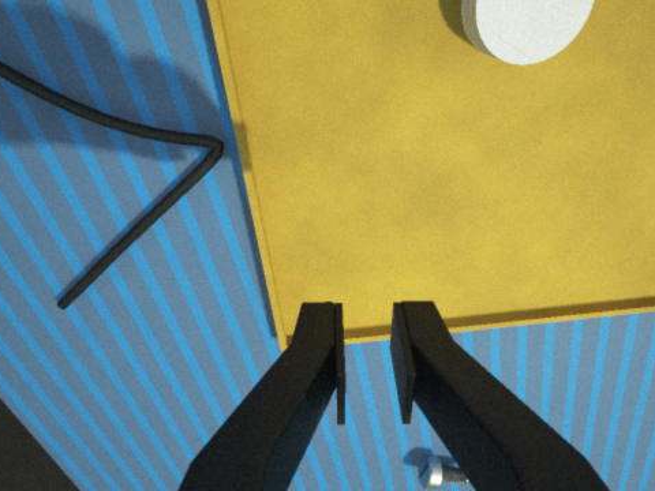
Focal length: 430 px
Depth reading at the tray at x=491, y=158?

Approximately 21.0 centimeters.

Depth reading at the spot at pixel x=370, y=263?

Approximately 23.7 centimeters.

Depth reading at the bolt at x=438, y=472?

Approximately 31.0 centimeters.

